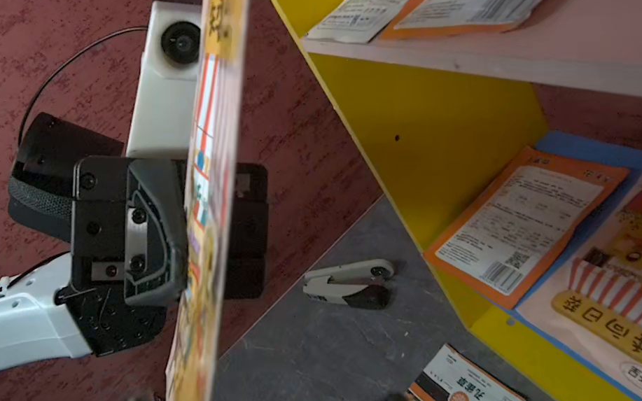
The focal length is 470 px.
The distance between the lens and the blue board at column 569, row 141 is 21.7 inches.
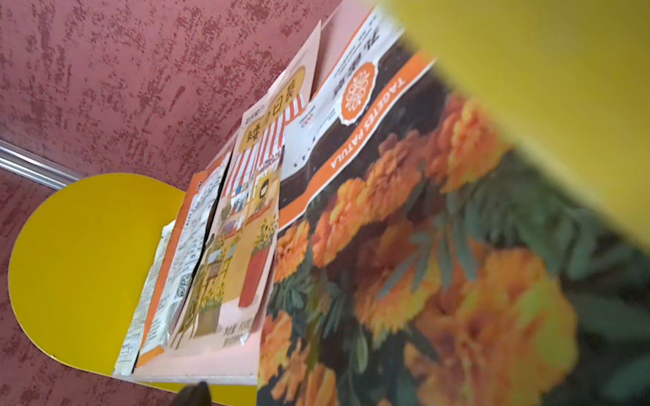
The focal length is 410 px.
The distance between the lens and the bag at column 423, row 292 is 3.5 inches.
